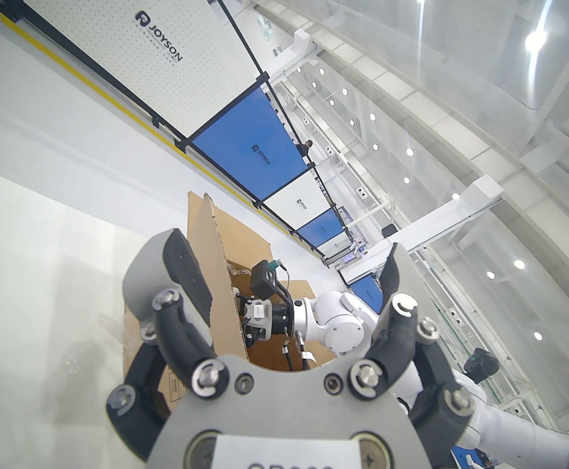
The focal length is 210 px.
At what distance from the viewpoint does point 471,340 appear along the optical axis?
7.531 meters

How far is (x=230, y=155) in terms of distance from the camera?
2620mm

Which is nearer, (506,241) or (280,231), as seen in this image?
(280,231)

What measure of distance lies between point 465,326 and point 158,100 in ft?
35.947

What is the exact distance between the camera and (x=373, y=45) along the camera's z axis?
7780 millimetres

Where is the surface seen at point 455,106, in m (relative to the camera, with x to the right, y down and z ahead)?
(5.610, -4.360, 6.773)

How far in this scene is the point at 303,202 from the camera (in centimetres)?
403.8

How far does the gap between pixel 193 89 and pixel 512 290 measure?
1078.9cm

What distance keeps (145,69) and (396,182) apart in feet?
30.860

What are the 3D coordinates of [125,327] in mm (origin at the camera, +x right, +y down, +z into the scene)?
(-276, 155, 340)

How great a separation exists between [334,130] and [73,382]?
11101 mm

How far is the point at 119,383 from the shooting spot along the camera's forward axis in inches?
11.48

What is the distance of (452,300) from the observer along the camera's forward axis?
806.4 centimetres

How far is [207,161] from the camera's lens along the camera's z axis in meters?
2.705

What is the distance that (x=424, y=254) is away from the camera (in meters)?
8.747

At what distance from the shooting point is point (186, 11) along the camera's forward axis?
1.448 metres

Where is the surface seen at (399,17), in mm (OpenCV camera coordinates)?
(3630, -7249, 6384)

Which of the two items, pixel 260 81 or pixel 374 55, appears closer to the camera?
pixel 260 81

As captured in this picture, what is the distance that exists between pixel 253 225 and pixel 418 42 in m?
8.590

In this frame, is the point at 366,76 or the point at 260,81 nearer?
the point at 260,81

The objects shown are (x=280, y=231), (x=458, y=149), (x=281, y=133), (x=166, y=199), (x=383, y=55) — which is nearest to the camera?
(x=166, y=199)

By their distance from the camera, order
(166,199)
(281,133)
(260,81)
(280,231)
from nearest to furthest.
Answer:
1. (166,199)
2. (260,81)
3. (281,133)
4. (280,231)

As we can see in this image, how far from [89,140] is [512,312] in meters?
11.689
